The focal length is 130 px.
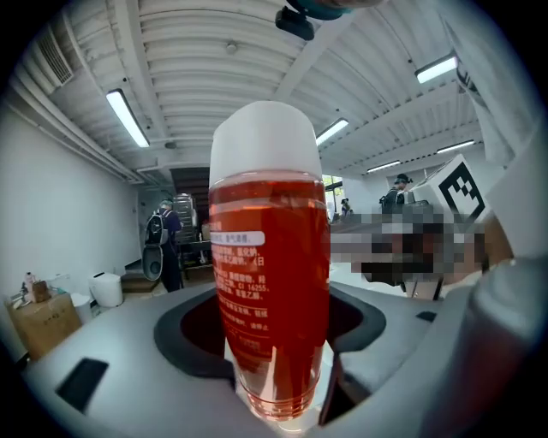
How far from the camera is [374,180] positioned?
13.705 feet

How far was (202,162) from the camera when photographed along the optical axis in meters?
2.71

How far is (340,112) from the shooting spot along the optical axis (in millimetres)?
1739

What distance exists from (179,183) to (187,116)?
7.090ft

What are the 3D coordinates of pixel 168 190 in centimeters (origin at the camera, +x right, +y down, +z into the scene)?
(-349.4, -91.1, 358.5)

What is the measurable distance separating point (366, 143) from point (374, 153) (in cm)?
86.6

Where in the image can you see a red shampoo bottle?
[270,292]

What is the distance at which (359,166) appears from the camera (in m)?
4.03

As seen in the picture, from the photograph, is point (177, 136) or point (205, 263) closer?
point (177, 136)

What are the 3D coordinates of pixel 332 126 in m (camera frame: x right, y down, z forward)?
(0.975, -1.495, 1.739)

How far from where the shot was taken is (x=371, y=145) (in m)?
2.74

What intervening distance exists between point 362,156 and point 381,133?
49.28 inches

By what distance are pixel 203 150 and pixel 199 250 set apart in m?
2.22

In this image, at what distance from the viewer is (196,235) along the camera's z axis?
2788mm

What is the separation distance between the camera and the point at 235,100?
1443 mm

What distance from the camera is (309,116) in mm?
1909

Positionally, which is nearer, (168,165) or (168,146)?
(168,146)
